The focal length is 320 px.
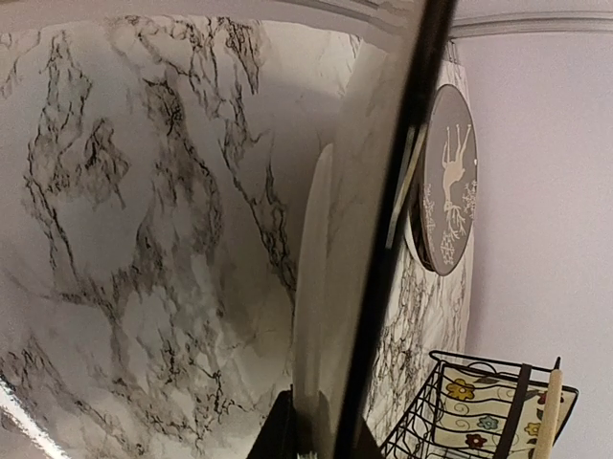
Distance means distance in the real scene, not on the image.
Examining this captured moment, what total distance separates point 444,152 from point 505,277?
1.289 ft

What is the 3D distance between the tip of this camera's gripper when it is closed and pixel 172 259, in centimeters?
8.7

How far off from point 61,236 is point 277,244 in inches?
4.51

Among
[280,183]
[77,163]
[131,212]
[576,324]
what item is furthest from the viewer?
[576,324]

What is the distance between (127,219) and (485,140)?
0.584 m

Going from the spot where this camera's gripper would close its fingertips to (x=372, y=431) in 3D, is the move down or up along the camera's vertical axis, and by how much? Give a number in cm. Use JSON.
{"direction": "down", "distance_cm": 17.9}

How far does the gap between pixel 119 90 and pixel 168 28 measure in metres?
0.038

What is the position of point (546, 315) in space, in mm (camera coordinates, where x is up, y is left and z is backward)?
(-167, -492, -544)

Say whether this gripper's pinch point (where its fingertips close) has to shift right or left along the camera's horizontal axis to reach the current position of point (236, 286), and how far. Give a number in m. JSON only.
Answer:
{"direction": "left", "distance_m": 0.041}

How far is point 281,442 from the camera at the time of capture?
0.063 m

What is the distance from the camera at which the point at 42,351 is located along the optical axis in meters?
0.090

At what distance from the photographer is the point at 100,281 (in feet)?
0.359

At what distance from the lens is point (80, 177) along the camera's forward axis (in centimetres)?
9.9

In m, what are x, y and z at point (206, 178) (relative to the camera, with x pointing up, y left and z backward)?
(0.027, 0.049, -0.144)

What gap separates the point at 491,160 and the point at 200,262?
1.832 ft

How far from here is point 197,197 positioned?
141 mm

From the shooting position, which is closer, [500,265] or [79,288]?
[79,288]

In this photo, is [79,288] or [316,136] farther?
[316,136]

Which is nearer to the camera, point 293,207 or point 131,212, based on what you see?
point 131,212

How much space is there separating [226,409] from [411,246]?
23.9cm

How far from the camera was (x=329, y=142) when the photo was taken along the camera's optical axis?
0.681 ft

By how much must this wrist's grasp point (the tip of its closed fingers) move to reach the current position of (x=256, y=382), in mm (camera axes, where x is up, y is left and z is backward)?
(-36, 35, -88)

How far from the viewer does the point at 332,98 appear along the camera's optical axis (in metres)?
0.205

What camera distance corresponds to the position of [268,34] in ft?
0.514

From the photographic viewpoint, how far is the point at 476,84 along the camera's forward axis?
484 millimetres

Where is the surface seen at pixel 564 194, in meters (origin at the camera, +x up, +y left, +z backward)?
(0.074, -0.449, -0.453)

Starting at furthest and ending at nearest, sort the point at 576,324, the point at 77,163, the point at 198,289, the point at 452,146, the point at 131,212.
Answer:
the point at 576,324, the point at 452,146, the point at 198,289, the point at 131,212, the point at 77,163
